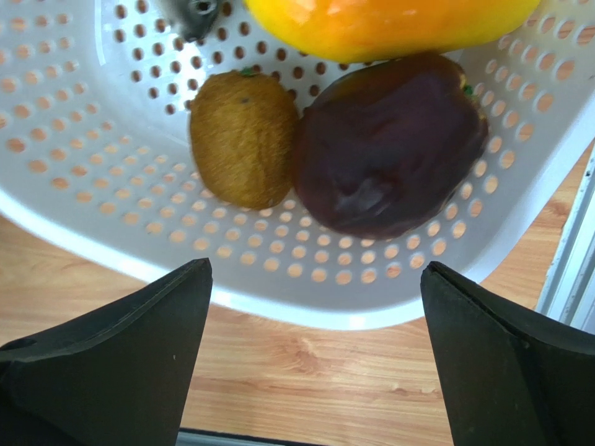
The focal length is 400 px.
Say which is more distant from the camera: the point at <78, 418> or the point at <563, 91>.
Answer: The point at <563, 91> sits farther back.
Say which is more distant from the camera: the point at <242, 209> or the point at <295, 341>.
Answer: The point at <295, 341> sits farther back.
Say which is more distant from the camera: the point at <264, 410> or the point at <25, 215>.
Answer: The point at <264, 410> sits farther back.
The point at <71, 160> — depth?
Answer: Close to 0.193 m.
how far away is the point at <25, 215> from the point at <295, 341>
Answer: ~0.200 m
